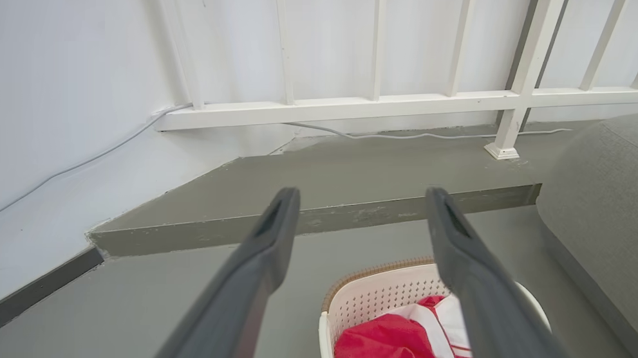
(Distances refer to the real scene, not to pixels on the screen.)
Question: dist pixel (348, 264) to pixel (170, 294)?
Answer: Approximately 355 mm.

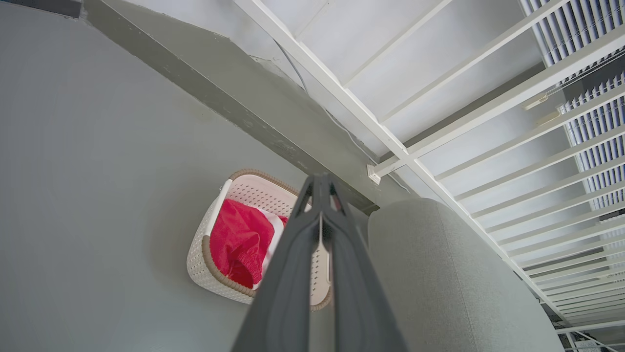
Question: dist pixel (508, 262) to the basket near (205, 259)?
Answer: Approximately 1669 mm.

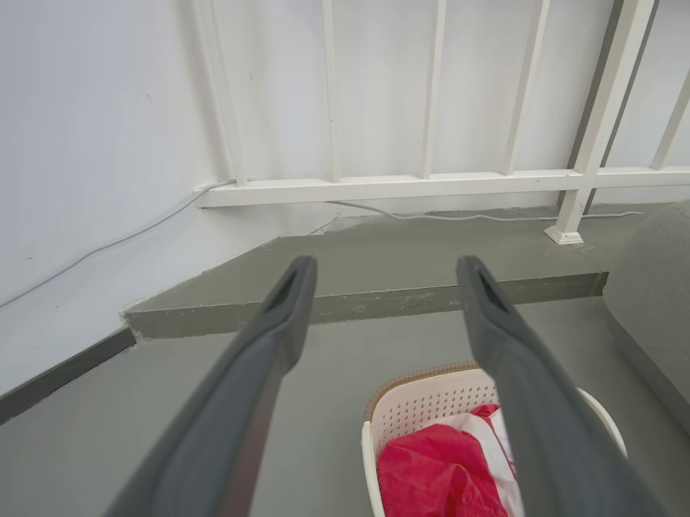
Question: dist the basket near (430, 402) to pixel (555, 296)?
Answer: Approximately 467 mm.

